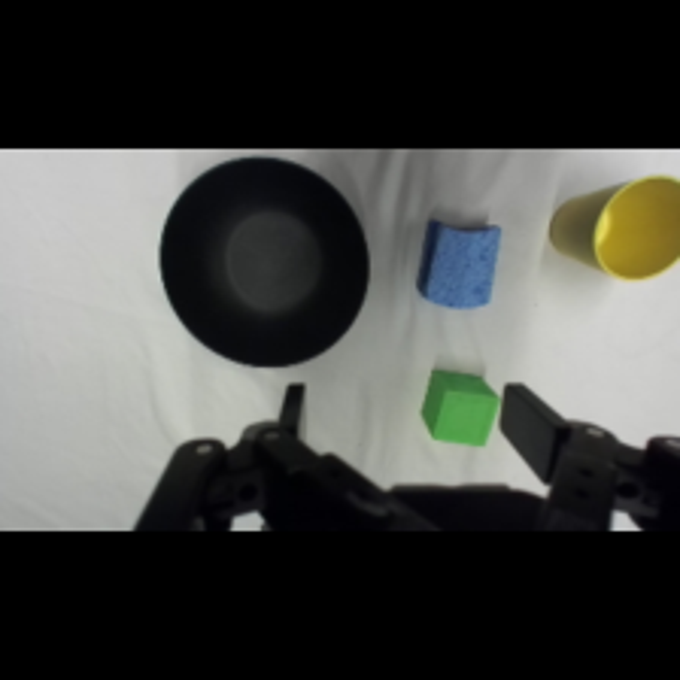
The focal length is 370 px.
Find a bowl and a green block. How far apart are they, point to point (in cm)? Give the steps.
Bowl: at (265, 262), depth ≈ 36.4 cm
Green block: at (459, 408), depth ≈ 36.4 cm
Gap across the image ≈ 24.1 cm
Depth gap = 36.4 − 36.4 = 0.0 cm
Total distance = √(gap across the image² + depth gap²) = √(24.1² + 0.0²) = 24.1 cm
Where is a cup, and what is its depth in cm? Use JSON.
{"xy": [626, 229], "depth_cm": 33.6}
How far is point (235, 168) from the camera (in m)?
0.294
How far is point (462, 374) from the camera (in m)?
0.401
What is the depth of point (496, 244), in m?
0.326
